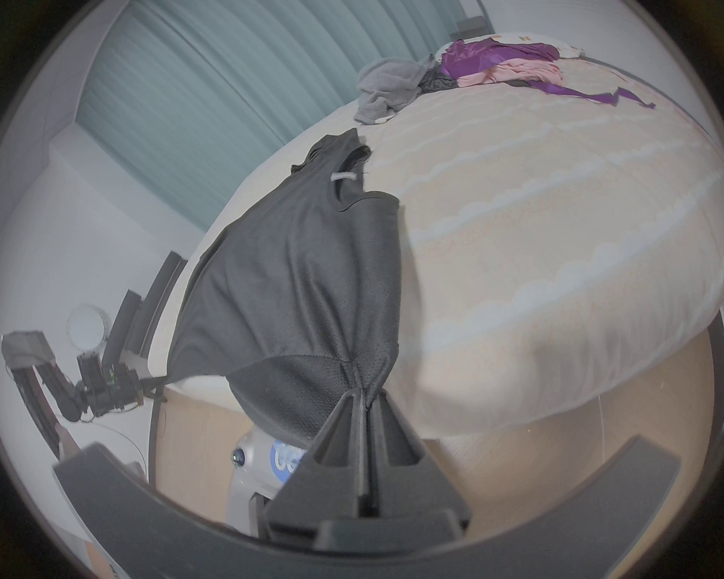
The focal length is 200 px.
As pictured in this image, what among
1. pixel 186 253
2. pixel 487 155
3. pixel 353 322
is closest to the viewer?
pixel 353 322

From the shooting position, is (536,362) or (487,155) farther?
(487,155)

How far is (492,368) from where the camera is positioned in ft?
0.279

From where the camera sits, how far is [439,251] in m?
0.130

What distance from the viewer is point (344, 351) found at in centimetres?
11.2

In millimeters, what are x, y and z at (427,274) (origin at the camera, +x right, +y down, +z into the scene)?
(44, -10, 126)

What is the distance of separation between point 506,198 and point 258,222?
38.0 cm

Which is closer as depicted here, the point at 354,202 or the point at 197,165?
the point at 354,202

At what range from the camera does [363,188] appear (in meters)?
0.223

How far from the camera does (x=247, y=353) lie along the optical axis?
158 mm

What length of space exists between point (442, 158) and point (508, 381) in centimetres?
21.2

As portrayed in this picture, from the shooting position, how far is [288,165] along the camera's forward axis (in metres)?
0.541

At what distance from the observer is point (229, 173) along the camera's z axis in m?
1.505

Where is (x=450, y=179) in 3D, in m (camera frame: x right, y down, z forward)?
(0.083, -0.102, 0.157)

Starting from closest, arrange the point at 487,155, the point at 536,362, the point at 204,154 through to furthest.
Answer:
the point at 536,362 < the point at 487,155 < the point at 204,154

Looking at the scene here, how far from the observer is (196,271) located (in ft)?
1.440

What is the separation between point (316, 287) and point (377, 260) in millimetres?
52

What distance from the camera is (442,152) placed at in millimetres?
184

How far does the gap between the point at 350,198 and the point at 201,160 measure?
2.207 m

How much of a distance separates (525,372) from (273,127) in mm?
1916

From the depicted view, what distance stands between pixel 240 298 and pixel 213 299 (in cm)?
9.1

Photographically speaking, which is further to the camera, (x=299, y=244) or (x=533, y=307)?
(x=299, y=244)

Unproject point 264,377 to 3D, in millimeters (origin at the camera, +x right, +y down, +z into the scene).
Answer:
(-72, 65, 128)
